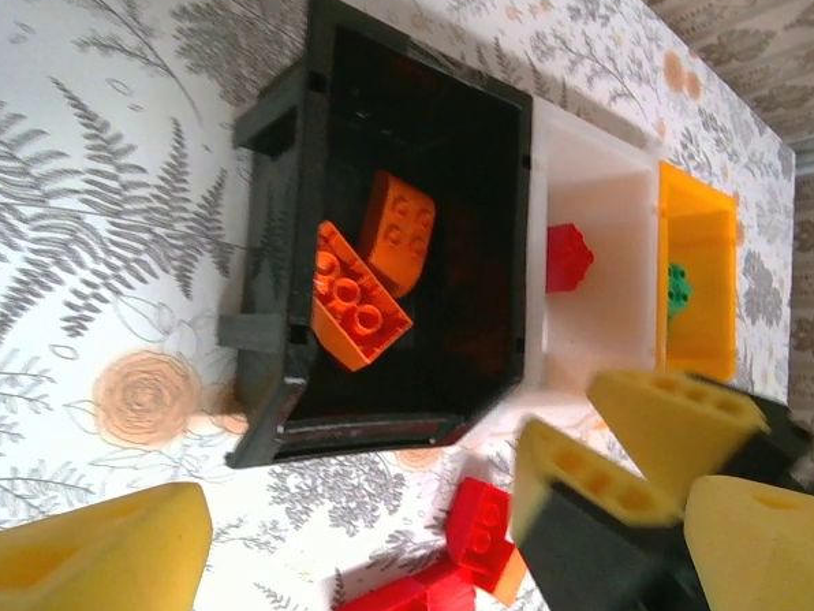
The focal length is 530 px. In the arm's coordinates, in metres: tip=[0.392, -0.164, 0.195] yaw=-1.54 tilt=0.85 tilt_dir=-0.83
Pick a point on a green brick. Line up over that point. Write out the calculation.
Green brick: pixel (679, 291)
Going straight down, the gripper lands at: (178, 412)
Gap right in the image: about 0.289 m
Gap up in the image: about 0.059 m
Image right, in the arm's axes = (cos(yaw), sin(yaw)) = (cos(-1.54), sin(-1.54)) = (0.031, -1.000)
Image up, in the arm's axes = (-sin(yaw), cos(yaw)) = (1.000, 0.031)
Move = gap right * image right + gap up * image up = 0.289 * (0.031, -1.000) + 0.059 * (1.000, 0.031) = (0.068, -0.287) m
New position = tip + move = (0.392, -0.164) + (0.068, -0.287) = (0.460, -0.451) m
Length of the move = sqrt(0.068^2 + (-0.287)^2) = 0.295 m
Lined up before the move (within 0.02 m)? 0.295 >= 0.02, so no
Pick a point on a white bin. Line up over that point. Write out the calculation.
White bin: pixel (597, 185)
Going straight down, the gripper lands at: (178, 412)
Gap right in the image: about 0.249 m
Gap up in the image: about 0.132 m
Image right, in the arm's axes = (cos(yaw), sin(yaw)) = (cos(-1.54), sin(-1.54)) = (0.031, -1.000)
Image up, in the arm's axes = (-sin(yaw), cos(yaw)) = (1.000, 0.031)
Move = gap right * image right + gap up * image up = 0.249 * (0.031, -1.000) + 0.132 * (1.000, 0.031) = (0.140, -0.245) m
New position = tip + move = (0.392, -0.164) + (0.140, -0.245) = (0.532, -0.409) m
Length of the move = sqrt(0.140^2 + (-0.245)^2) = 0.282 m
Lined up before the move (within 0.02 m)? 0.282 >= 0.02, so no
